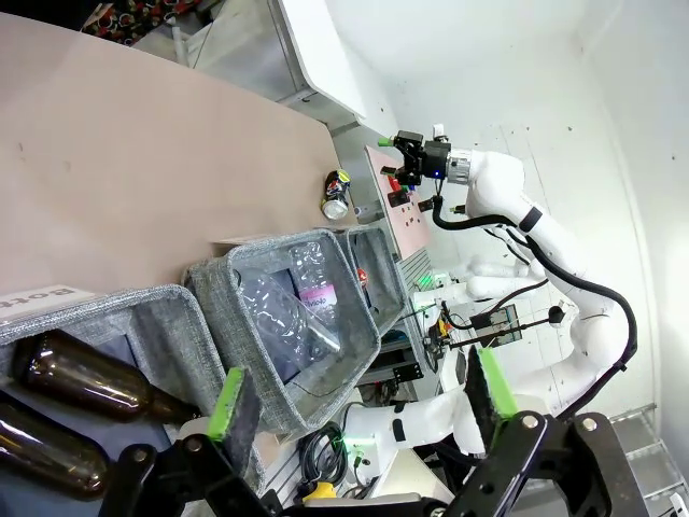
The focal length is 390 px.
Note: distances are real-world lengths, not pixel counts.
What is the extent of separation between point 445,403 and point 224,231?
0.643m

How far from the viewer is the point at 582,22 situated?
95.07 inches

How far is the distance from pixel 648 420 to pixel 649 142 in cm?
290.7

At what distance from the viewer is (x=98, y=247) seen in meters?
0.334

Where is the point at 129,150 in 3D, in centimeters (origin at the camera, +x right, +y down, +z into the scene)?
(-25.2, -13.4, 39.7)

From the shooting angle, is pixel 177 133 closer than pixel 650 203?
Yes

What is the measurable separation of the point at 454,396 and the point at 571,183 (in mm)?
3000

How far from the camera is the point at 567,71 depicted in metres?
2.857

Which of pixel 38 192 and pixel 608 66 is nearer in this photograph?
pixel 38 192

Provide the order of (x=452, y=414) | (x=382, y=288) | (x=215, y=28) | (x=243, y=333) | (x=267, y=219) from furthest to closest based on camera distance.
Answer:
(x=215, y=28), (x=382, y=288), (x=452, y=414), (x=267, y=219), (x=243, y=333)

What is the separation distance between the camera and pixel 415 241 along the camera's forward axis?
2291 mm

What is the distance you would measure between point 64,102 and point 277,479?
705 mm

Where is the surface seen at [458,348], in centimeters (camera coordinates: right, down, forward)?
(77.5, 57.5, 255.8)

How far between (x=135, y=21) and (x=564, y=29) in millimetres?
3246

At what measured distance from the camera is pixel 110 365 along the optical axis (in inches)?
10.83

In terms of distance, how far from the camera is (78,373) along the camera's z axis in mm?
241

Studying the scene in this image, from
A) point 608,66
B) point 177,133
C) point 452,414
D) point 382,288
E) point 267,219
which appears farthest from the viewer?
point 608,66

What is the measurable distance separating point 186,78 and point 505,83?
336.5cm

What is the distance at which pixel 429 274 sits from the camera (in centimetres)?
282.1

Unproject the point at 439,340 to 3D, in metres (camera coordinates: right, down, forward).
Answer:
(0.561, 0.452, 2.236)

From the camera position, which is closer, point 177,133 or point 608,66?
point 177,133

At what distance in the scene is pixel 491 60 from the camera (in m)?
3.084

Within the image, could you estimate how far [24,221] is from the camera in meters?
0.259
